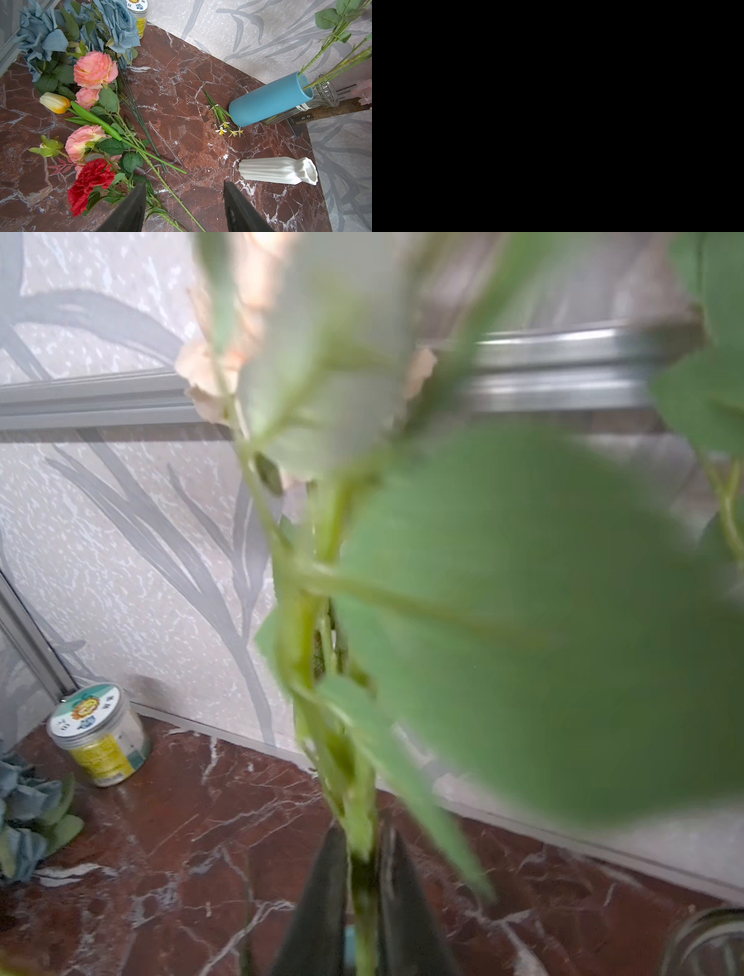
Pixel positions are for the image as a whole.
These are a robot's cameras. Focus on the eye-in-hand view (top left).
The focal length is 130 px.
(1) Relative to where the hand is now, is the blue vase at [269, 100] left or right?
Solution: Right.
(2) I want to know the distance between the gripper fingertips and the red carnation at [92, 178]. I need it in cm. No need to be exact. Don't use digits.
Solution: Seventeen centimetres.
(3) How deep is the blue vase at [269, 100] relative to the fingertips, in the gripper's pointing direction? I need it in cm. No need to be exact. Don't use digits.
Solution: Twenty-seven centimetres.
